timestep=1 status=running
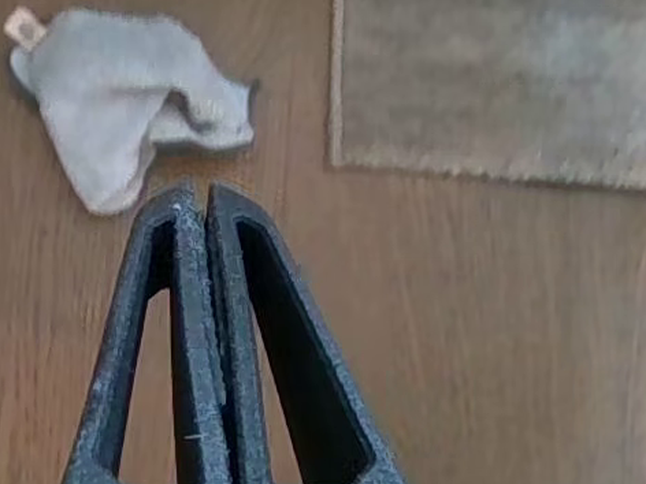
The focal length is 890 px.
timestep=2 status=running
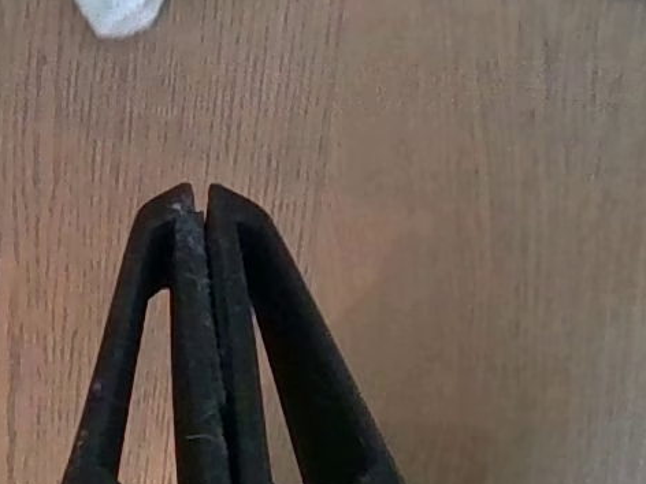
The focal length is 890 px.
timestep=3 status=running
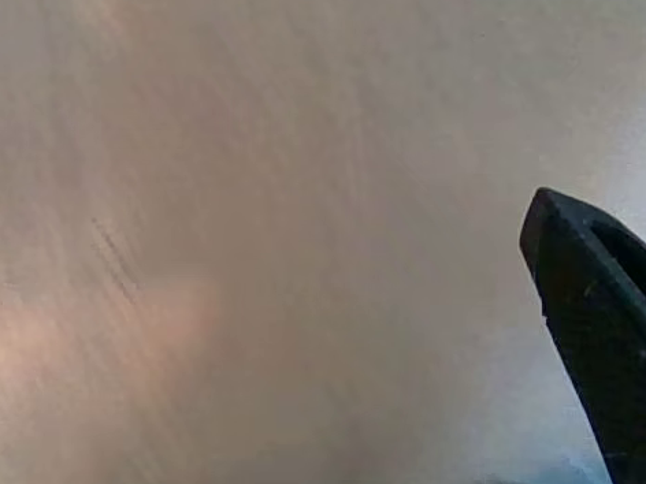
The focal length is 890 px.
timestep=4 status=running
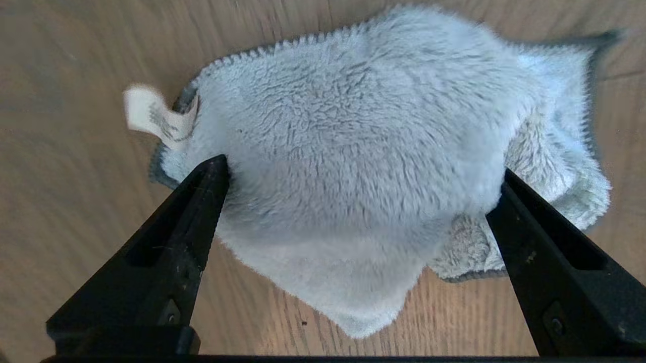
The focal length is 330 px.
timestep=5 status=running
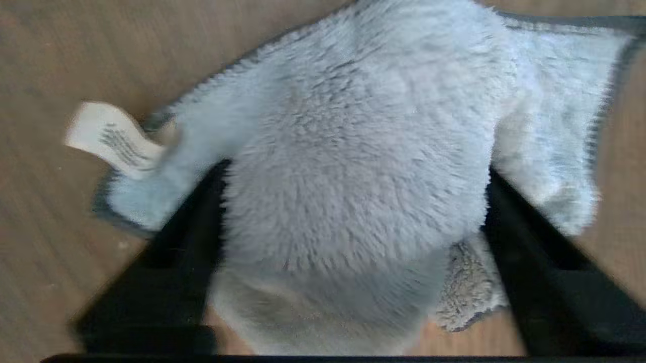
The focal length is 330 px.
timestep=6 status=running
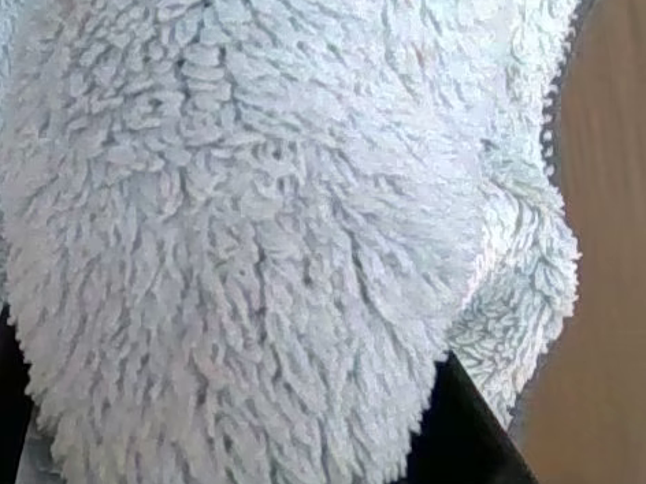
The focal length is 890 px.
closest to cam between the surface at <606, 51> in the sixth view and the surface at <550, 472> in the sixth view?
The surface at <606, 51> in the sixth view is closer to the camera.

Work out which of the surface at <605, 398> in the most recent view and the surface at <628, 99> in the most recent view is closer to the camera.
That would be the surface at <628, 99> in the most recent view.

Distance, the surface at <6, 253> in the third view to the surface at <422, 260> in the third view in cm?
It comes to 18.5 cm.

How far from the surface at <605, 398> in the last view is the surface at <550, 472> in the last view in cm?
They're about 5.0 cm apart.

